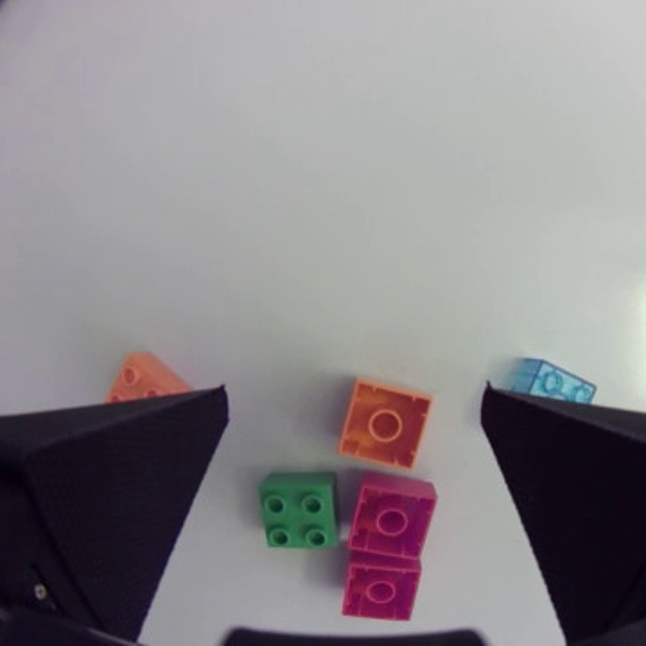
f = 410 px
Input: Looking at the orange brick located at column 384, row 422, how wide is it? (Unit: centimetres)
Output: Roughly 3.3 centimeters
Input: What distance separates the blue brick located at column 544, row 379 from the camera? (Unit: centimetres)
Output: Roughly 15.2 centimeters
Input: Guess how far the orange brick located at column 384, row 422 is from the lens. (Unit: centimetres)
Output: Roughly 16.2 centimeters
